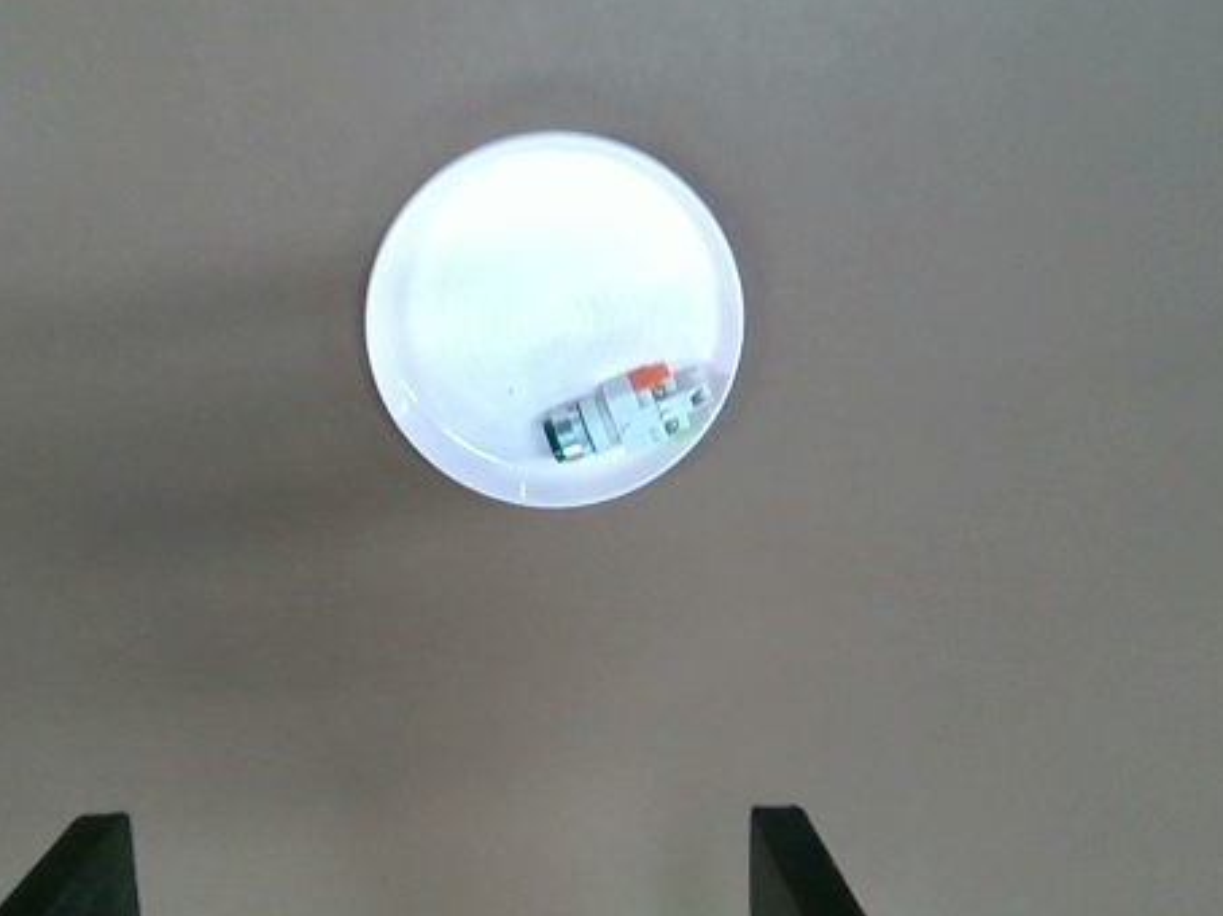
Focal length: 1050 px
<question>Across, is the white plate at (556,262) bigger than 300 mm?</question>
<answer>no</answer>
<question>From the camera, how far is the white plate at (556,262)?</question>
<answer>~51.1 cm</answer>
